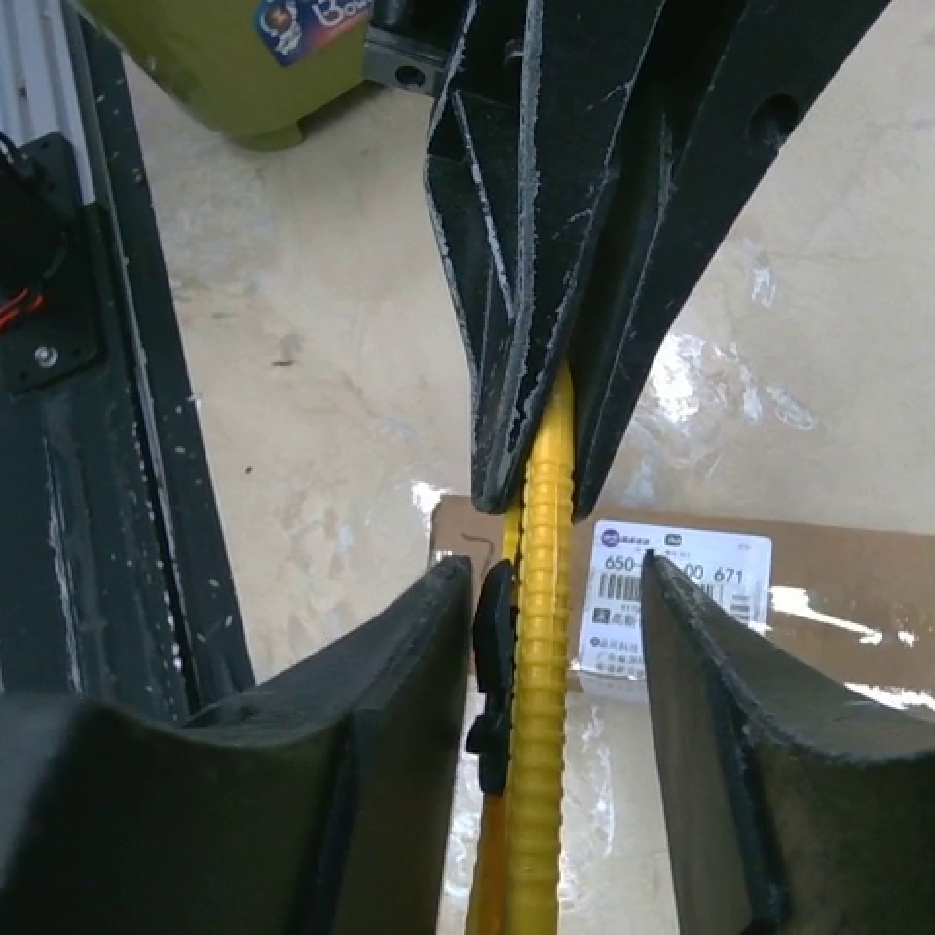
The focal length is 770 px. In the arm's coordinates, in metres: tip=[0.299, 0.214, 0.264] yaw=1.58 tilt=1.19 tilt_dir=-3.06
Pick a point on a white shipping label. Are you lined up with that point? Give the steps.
White shipping label: pixel (725, 563)
Spot straight below the gripper: (553, 571)
Error right in the picture: about 0.039 m
Error up in the picture: about 0.035 m
Picture right, in the arm's axes = (cos(yaw), sin(yaw)) = (cos(1.58), sin(1.58)) = (-0.009, 1.000)
Picture up, in the arm's axes = (-sin(yaw), cos(yaw)) = (-1.000, -0.009)
Move = error right * picture right + error up * picture up = 0.039 * (-0.009, 1.000) + 0.035 * (-1.000, -0.009) = (-0.035, 0.039) m
New position = tip + move = (0.299, 0.214) + (-0.035, 0.039) = (0.264, 0.253) m
Length of the move = sqrt((-0.035)^2 + 0.039^2) = 0.052 m
Lined up (within 0.02 m)? 0.052 >= 0.02, so no
